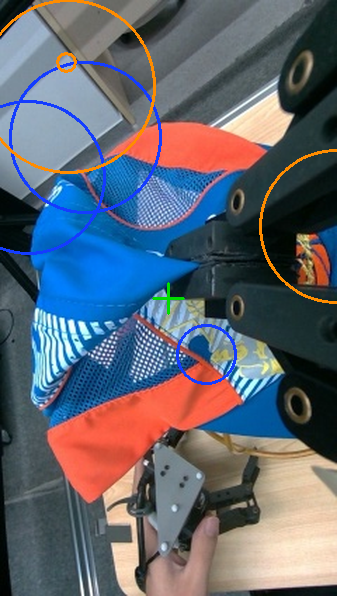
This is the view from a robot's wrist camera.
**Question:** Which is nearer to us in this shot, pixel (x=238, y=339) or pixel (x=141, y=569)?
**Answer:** Pixel (x=238, y=339).

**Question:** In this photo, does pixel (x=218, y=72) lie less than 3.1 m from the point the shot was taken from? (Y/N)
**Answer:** Y.

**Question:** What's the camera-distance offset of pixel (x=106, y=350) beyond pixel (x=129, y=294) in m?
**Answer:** 0.035 m.

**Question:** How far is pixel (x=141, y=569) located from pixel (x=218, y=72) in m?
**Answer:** 1.610 m.

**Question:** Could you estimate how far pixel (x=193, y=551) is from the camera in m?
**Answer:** 0.286 m.

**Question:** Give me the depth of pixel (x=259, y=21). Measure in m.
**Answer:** 1.256 m.

